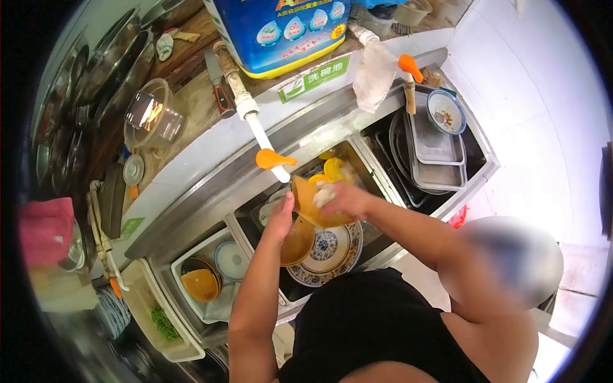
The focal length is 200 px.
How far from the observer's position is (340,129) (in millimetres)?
684

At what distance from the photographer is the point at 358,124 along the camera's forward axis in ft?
2.31

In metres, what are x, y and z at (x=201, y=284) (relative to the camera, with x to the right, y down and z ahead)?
(-0.533, 0.437, 0.721)

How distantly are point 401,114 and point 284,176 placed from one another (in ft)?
1.99

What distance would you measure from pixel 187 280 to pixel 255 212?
49.0 centimetres

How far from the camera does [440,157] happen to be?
2.147 feet

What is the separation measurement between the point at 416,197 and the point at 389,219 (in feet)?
1.46

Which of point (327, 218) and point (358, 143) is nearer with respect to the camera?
point (327, 218)

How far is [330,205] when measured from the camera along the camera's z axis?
43.4cm

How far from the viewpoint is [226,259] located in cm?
78.6

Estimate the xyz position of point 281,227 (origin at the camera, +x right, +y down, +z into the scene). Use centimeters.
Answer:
(-8.0, 8.4, 43.2)

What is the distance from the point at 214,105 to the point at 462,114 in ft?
2.85

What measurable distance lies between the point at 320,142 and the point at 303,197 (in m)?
0.28

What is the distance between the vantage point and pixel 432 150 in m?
0.66

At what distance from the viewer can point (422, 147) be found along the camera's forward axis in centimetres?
65.9

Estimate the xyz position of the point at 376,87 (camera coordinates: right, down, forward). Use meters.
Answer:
(0.144, -0.249, 0.412)

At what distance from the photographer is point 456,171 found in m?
0.65

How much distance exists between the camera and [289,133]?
58.2 cm

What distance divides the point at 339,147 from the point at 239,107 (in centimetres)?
56.7
